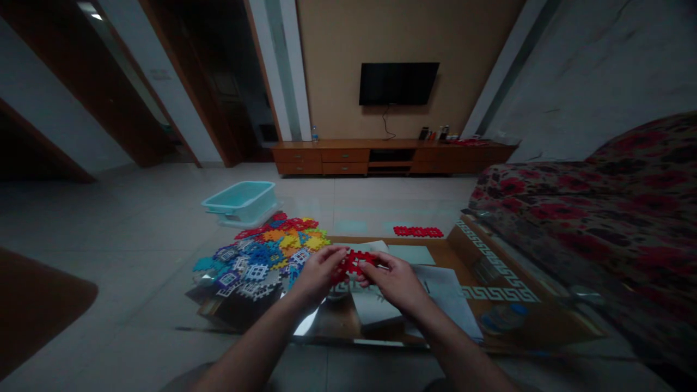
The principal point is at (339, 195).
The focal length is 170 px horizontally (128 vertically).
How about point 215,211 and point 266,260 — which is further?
point 215,211

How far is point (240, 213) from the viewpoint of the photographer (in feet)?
2.003

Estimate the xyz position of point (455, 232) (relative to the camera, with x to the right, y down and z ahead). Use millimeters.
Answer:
(628, 265, 910)

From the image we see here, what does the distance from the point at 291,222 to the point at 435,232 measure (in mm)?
532

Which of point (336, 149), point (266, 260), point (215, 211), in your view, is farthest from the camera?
point (336, 149)

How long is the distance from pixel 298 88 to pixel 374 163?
1.244m

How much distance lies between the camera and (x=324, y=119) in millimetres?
1889

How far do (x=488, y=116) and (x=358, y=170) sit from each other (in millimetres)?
1548

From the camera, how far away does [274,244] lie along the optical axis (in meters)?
0.529

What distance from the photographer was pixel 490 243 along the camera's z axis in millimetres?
644

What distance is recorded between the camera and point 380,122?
188.8 centimetres

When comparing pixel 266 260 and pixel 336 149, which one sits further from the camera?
pixel 336 149

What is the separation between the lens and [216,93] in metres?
2.019

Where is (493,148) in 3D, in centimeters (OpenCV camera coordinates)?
(170.2, -67.3, 185.4)

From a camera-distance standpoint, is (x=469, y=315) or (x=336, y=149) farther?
(x=336, y=149)

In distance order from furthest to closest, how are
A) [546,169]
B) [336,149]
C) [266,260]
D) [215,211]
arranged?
[336,149] > [546,169] > [215,211] > [266,260]

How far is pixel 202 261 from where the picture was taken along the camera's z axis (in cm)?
50.5

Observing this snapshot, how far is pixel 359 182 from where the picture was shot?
1976mm

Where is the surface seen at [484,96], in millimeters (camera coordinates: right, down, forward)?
(1438, -1290, 1669)

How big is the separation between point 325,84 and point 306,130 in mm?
579

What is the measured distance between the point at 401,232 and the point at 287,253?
39.4 cm

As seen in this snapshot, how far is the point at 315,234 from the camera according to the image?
58.5 cm

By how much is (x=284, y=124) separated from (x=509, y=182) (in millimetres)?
2095
